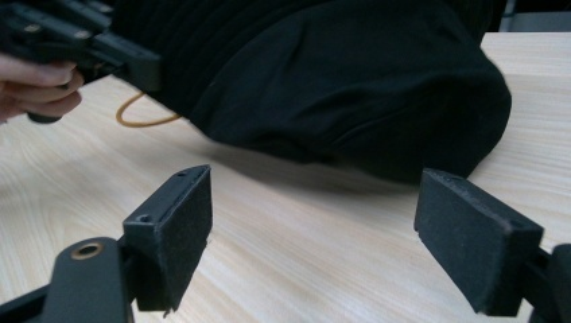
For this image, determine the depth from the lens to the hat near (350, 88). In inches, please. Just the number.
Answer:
6.3
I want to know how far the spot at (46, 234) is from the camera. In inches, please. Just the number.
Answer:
9.4
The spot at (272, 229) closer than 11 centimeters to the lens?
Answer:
no
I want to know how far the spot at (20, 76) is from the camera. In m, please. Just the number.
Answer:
0.182
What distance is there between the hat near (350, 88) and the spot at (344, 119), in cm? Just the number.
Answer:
1.7
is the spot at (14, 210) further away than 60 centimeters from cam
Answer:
no
